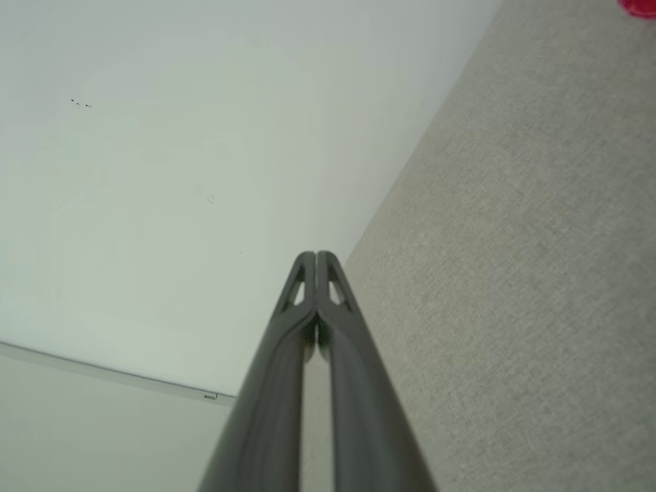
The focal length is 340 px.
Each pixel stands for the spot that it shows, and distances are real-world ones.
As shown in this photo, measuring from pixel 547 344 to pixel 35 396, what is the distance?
3.881ft

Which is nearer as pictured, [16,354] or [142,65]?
[142,65]

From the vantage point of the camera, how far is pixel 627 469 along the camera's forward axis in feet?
0.417

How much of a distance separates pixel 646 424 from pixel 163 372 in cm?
102.6

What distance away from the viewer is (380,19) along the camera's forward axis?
493 mm

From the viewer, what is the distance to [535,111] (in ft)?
0.758

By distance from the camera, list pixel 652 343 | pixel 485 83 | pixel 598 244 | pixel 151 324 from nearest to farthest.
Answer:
1. pixel 652 343
2. pixel 598 244
3. pixel 485 83
4. pixel 151 324

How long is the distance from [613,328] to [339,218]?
53.5 centimetres

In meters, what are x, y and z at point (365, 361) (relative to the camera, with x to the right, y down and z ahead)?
(0.008, 0.024, 0.070)

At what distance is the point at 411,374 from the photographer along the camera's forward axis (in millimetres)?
256

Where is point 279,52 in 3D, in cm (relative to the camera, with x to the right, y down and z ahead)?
(-7.5, -30.1, 51.2)

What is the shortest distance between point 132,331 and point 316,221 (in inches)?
22.37

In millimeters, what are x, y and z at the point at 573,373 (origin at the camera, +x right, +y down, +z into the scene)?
(112, 58, 155)

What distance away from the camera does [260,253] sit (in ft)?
2.324

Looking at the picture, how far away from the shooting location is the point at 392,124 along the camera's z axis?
57.1cm

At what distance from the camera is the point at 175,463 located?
35.70 inches

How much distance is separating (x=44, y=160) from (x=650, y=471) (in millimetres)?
830

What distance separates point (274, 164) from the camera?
0.605 meters

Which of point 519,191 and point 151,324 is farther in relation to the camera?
point 151,324

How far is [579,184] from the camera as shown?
0.182 metres

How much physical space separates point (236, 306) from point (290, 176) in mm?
354

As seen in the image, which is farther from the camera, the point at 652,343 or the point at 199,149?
the point at 199,149

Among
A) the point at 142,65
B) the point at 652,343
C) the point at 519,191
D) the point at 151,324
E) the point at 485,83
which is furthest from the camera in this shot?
the point at 151,324
